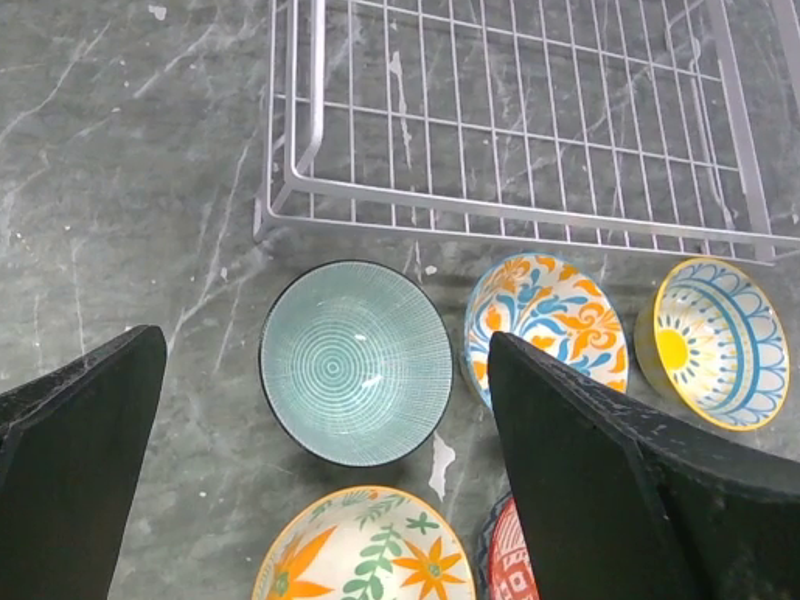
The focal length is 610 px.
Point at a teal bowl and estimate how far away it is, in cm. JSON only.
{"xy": [354, 362], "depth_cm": 37.7}
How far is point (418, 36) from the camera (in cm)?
48.4
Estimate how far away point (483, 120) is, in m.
0.482
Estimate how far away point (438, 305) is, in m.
0.423
